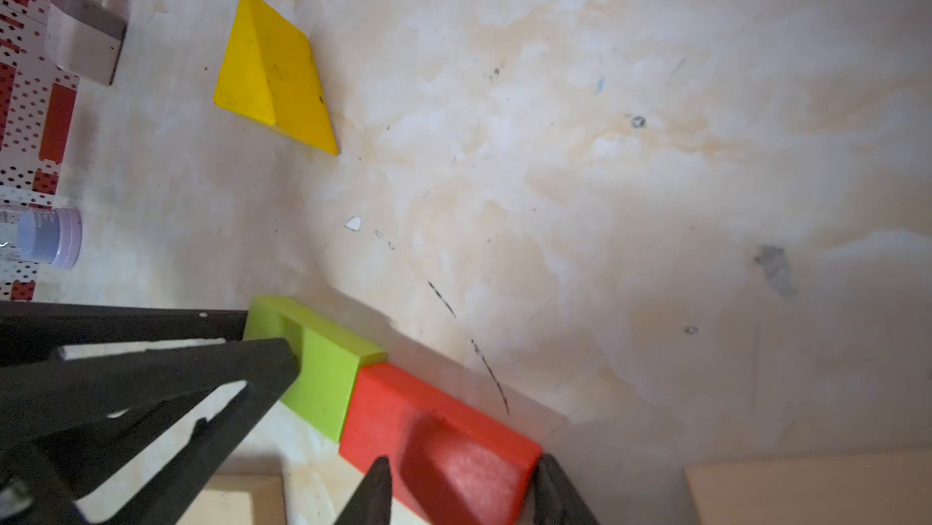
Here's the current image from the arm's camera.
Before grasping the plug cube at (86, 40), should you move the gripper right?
No

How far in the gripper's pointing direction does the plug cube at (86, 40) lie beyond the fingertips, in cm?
20.5

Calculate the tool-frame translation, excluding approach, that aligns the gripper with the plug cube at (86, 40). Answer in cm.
left by 24.3, up by 12.1

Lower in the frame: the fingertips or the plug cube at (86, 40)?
The fingertips

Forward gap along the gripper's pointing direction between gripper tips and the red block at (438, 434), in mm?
7

